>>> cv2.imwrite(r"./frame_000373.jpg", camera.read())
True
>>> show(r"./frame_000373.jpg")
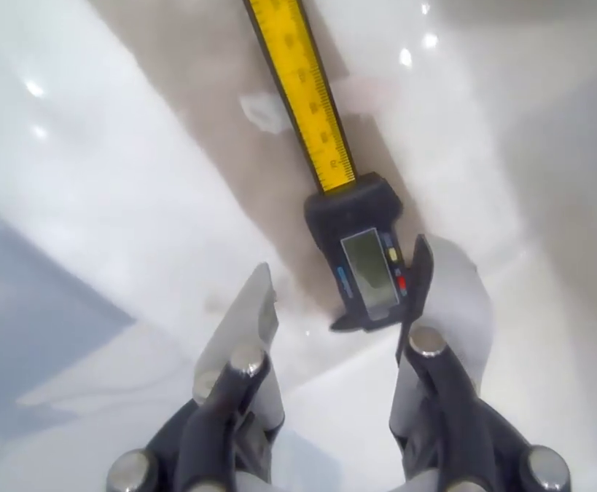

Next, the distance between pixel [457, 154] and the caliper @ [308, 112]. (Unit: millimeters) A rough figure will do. 62 mm
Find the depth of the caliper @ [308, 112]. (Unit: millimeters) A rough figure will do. 119 mm
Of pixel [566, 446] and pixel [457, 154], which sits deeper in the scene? pixel [566, 446]
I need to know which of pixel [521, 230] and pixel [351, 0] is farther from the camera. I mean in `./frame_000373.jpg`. pixel [521, 230]
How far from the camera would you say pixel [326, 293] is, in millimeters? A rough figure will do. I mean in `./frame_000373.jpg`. 166 mm
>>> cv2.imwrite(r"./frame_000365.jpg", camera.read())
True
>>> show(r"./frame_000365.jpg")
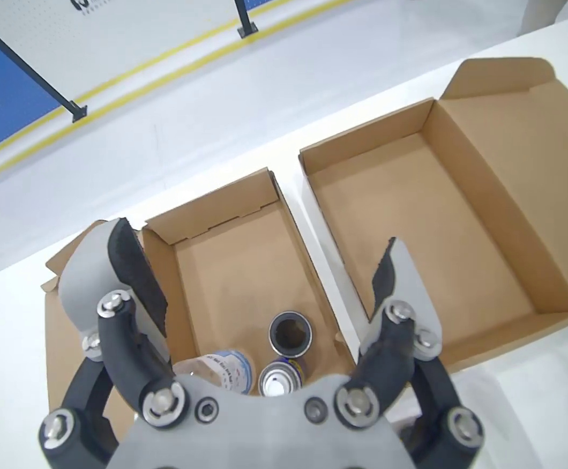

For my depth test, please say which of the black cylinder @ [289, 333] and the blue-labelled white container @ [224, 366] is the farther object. the black cylinder
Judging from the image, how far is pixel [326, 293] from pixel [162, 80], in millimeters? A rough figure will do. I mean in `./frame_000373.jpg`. 105 mm
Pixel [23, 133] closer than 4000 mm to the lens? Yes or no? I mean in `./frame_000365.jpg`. yes
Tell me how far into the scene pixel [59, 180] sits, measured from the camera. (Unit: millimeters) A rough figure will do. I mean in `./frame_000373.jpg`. 141 mm
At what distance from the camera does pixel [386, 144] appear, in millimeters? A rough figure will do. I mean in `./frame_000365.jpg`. 427 mm
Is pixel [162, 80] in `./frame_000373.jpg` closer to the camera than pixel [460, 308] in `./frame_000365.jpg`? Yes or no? yes
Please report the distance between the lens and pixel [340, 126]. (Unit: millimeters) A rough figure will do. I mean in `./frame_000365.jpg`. 456 mm
